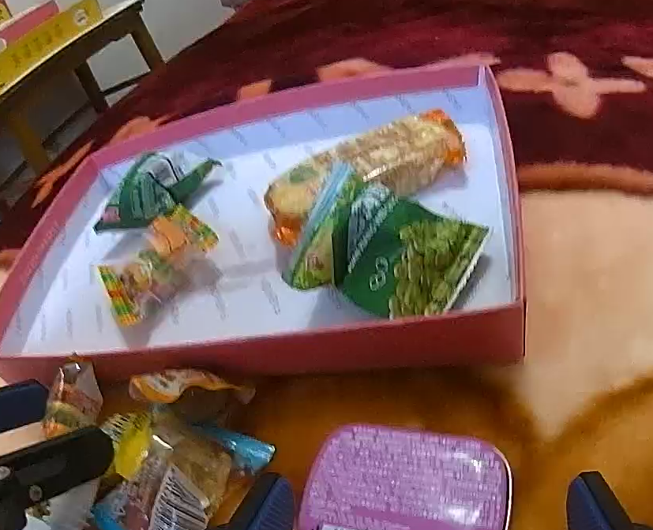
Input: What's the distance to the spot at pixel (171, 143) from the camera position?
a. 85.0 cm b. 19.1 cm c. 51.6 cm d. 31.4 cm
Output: d. 31.4 cm
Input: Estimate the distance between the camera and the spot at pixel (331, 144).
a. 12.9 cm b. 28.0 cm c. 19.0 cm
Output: b. 28.0 cm
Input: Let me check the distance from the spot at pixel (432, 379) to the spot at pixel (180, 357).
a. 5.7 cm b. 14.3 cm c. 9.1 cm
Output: c. 9.1 cm
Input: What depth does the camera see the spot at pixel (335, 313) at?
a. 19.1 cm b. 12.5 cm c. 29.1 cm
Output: a. 19.1 cm
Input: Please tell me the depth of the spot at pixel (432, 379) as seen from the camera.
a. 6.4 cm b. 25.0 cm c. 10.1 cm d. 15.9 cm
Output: d. 15.9 cm
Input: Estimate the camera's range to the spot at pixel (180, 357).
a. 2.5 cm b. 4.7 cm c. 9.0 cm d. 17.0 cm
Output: d. 17.0 cm
